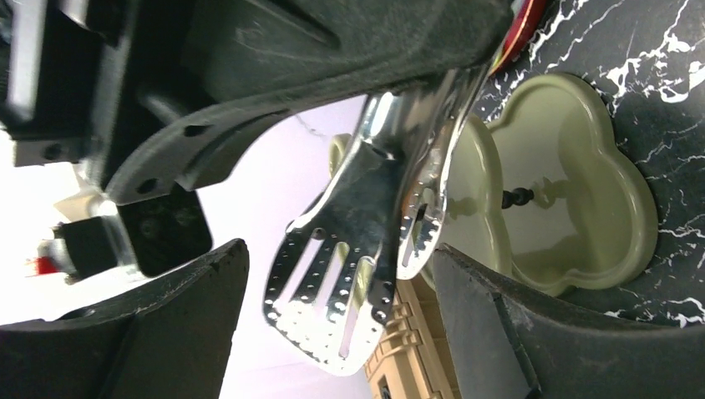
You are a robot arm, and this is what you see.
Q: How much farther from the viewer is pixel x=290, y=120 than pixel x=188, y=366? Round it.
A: 29 in
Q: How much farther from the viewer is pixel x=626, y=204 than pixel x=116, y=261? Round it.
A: 8 in
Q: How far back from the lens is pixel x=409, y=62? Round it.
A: 3 in
